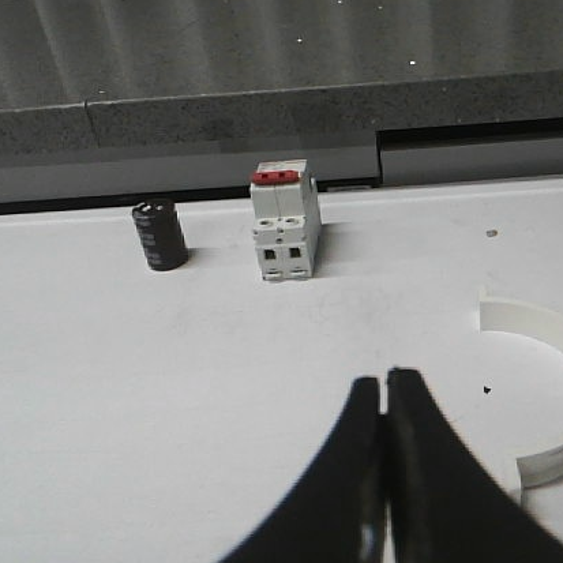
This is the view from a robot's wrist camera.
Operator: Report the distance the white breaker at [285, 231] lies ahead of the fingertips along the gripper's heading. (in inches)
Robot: 12.8 in
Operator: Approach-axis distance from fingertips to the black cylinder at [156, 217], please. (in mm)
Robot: 353 mm
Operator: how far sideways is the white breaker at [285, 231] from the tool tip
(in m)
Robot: left 0.069 m
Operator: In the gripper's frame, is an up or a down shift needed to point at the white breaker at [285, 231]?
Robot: down
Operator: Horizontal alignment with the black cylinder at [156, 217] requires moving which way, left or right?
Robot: left
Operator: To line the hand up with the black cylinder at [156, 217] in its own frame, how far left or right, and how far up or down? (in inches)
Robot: left 6.5 in and down 3.1 in
